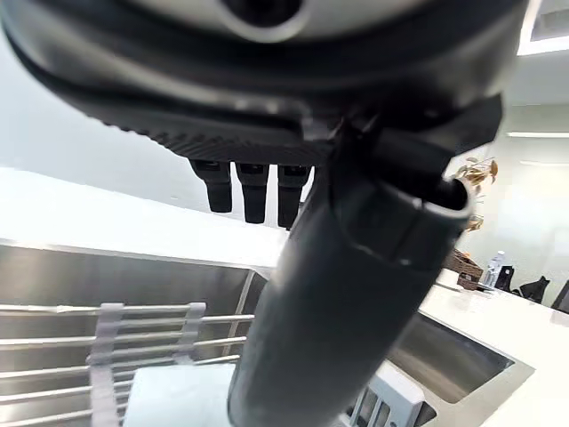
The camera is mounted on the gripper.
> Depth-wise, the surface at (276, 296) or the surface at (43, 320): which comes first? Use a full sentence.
Of the surface at (276, 296) and the surface at (43, 320), nearest the camera position is the surface at (276, 296).
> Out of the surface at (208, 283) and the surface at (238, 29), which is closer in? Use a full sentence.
Between the surface at (208, 283) and the surface at (238, 29), the one closer to the camera is the surface at (238, 29).
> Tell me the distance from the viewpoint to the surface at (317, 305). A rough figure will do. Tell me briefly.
The surface at (317, 305) is at a depth of 67 mm.
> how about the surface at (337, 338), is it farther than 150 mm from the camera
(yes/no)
no
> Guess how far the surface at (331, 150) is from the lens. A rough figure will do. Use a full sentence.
The distance between the lens and the surface at (331, 150) is 69 mm.
